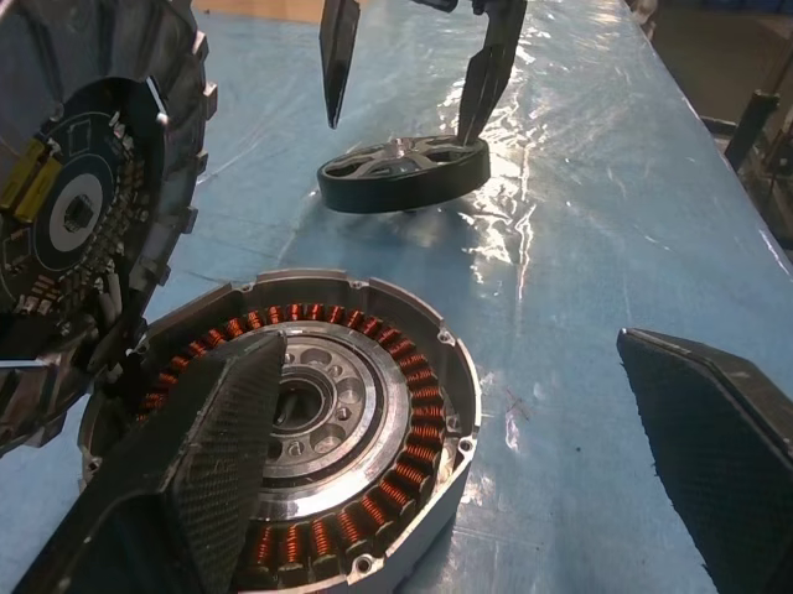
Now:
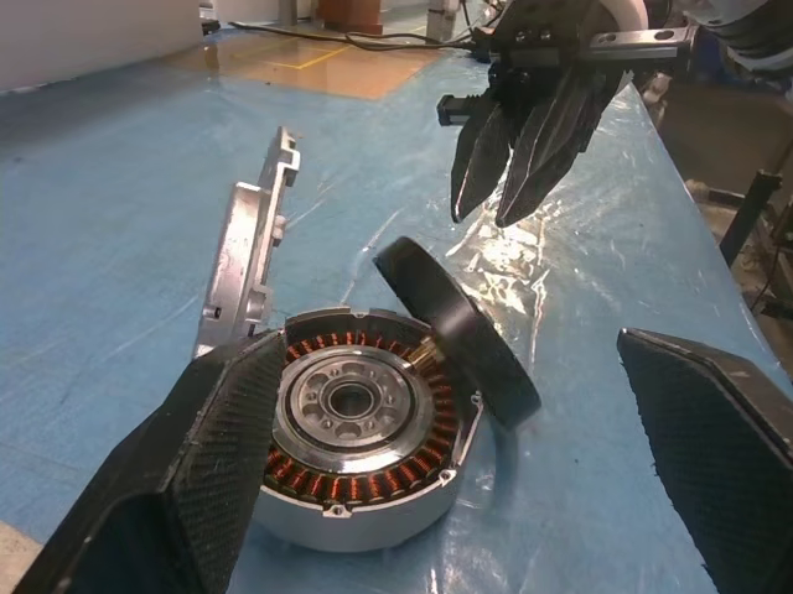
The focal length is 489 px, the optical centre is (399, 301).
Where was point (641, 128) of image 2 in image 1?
[633, 41]
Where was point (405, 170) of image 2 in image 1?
[364, 98]
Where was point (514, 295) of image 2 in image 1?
[495, 238]
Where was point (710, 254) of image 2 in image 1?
[725, 177]
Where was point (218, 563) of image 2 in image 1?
on the gripper
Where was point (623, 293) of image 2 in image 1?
[626, 229]
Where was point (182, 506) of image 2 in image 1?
on the gripper
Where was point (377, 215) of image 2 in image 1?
[328, 152]
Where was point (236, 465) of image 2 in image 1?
on the gripper
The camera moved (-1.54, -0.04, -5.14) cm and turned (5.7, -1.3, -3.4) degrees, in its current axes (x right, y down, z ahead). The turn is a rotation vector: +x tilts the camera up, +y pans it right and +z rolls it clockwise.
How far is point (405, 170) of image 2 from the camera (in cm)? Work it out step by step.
Same point in image 1: (364, 98)
Lens distortion: small
Without the rotation = (364, 98) rotated by (-5.7, 1.3, 3.4) degrees = (386, 152)
Shift in x = 386 - 405 = -19 px
Pixels from centre = 386 - 399 = -13 px
Depth = (focal length * move right - pixels from centre * move ahead) / shift = (489 * (-1.54) - (-13) * (-5.14)) / (-19) = (-753.06 - 66.82) / (-19) = -819.88 / (-19) = 43.2 cm
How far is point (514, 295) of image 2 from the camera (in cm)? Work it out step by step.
Same point in image 1: (495, 238)
Lens distortion: small
Without the rotation = (495, 238) rotated by (-5.7, 1.3, 3.4) degrees = (508, 293)
Shift in x = 508 - 514 = -6 px, too small to triangulate
Estimated depth ~ 28.1 cm
